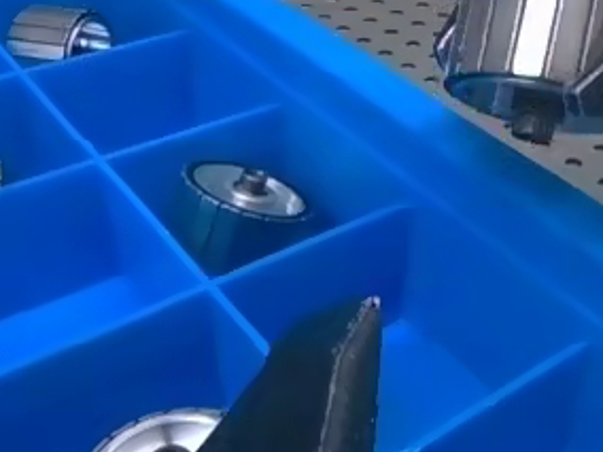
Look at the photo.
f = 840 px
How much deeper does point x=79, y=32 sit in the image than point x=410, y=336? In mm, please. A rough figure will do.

79

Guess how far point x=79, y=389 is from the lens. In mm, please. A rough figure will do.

169

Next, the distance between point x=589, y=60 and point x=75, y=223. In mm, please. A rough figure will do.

136

